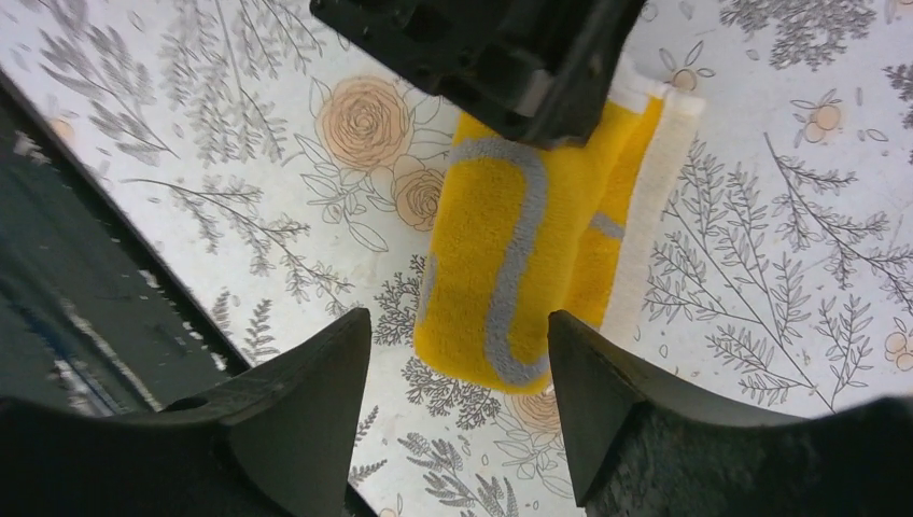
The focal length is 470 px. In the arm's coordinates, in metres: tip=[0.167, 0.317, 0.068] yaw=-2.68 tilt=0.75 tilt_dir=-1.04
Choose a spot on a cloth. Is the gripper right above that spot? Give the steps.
Cloth: at (546, 221)
Going straight down, the gripper lands at: (461, 308)
Gap right in the picture ≈ 0.029 m
Gap up in the picture ≈ 0.030 m
Picture right, in the arm's axes = (cos(yaw), sin(yaw)) = (cos(-2.68), sin(-2.68)) = (-0.895, -0.445)
Picture up, in the arm's axes = (-sin(yaw), cos(yaw)) = (0.445, -0.895)
Move = gap right × picture right + gap up × picture up = 0.029 × (-0.895, -0.445) + 0.030 × (0.445, -0.895) = (-0.013, -0.040) m
Target = tip + move = (0.167, 0.317) + (-0.013, -0.040) = (0.154, 0.277) m
Length of the move = √((-0.013)² + (-0.040)²) = 0.042 m
Lined up (within 0.02 m)? 0.042 ≥ 0.02, so no
